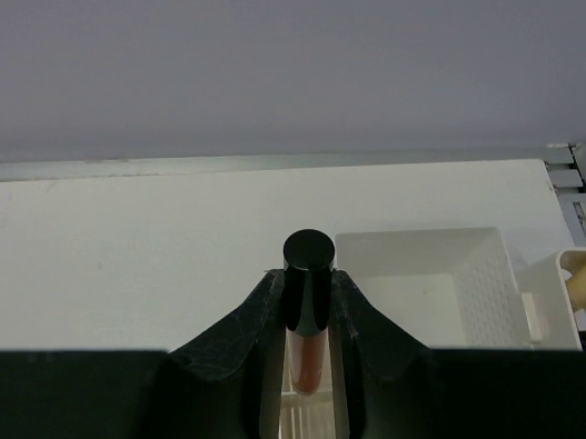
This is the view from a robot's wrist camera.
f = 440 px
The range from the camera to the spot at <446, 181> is 0.431 m.
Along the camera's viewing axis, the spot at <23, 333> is 0.356 m out.
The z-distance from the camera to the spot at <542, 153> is 0.470 m.
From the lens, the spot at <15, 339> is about 0.354 m away.
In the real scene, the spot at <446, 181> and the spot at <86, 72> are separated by 0.336 m, point to point.
